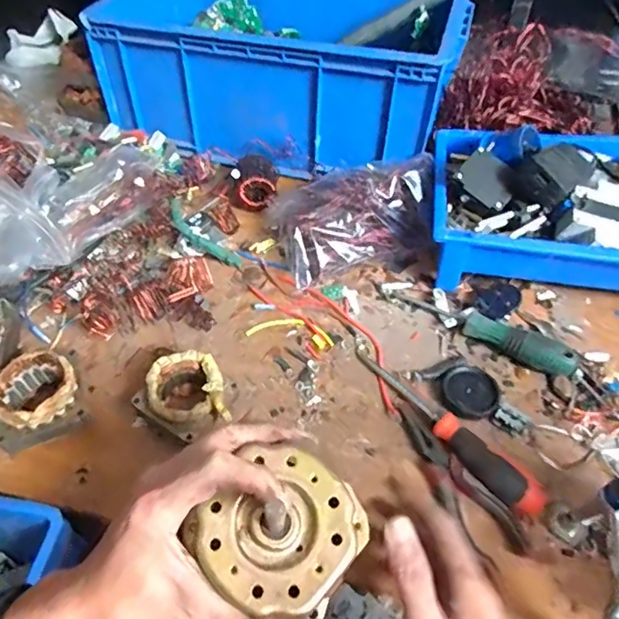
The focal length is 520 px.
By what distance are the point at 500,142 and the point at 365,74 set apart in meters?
0.173

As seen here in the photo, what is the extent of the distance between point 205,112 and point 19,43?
19.40 inches

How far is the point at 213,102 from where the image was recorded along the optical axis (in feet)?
2.306

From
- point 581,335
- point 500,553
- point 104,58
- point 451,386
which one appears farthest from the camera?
point 104,58

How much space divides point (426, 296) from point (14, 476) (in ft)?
1.509

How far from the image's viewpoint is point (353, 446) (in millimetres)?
491

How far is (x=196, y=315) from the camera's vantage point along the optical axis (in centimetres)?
56.3

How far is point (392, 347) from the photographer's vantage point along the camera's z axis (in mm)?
561

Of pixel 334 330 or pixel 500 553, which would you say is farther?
pixel 334 330

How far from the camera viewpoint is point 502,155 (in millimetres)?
594

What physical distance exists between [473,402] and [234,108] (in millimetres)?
494

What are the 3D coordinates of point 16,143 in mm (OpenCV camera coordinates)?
(-389, -220, 659)

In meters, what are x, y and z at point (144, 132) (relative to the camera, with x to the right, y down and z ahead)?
(-0.243, -0.260, 0.741)

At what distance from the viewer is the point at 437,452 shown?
47.4 centimetres

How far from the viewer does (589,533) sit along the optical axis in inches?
17.40

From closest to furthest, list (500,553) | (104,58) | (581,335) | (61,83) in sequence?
(500,553) < (581,335) < (104,58) < (61,83)

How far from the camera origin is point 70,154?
761 millimetres

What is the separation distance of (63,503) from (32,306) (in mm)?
234

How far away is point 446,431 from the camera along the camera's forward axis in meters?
0.480

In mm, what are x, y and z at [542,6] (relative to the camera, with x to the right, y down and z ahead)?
(518, -679, 1183)

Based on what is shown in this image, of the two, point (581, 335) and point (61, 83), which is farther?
point (61, 83)

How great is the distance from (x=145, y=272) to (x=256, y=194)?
18.0 centimetres

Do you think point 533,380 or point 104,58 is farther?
point 104,58
